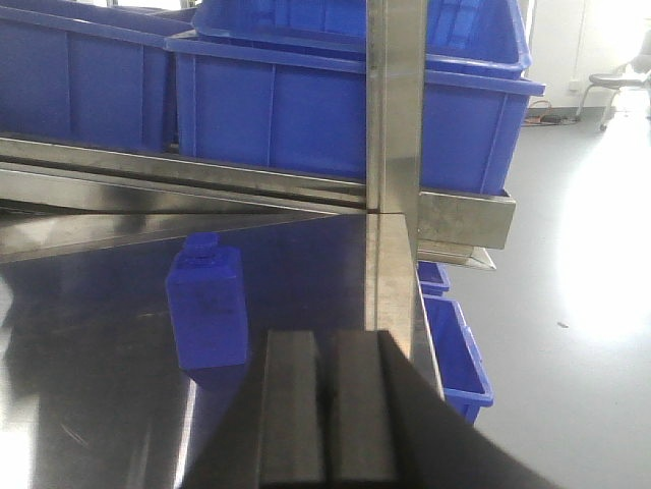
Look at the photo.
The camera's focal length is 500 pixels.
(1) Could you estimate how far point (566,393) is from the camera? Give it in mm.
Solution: 1421 millimeters.
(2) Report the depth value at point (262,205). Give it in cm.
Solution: 62.5 centimeters.
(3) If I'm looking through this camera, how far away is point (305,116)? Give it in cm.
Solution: 63.6 centimeters.
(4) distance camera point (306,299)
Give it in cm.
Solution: 42.2 centimeters.
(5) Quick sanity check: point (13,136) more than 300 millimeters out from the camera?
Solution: Yes.
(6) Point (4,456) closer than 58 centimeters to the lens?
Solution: Yes.
